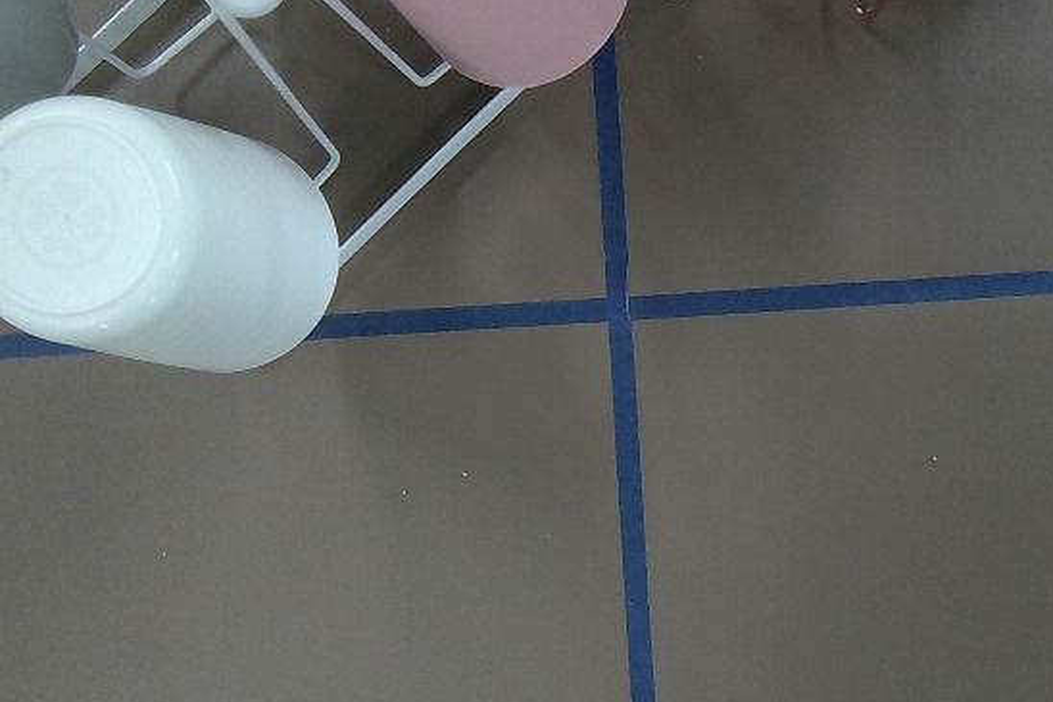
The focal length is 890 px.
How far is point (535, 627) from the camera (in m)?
0.36
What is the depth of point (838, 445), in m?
0.36
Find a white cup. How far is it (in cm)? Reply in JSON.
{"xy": [164, 239], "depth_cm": 20.3}
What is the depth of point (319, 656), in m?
0.36
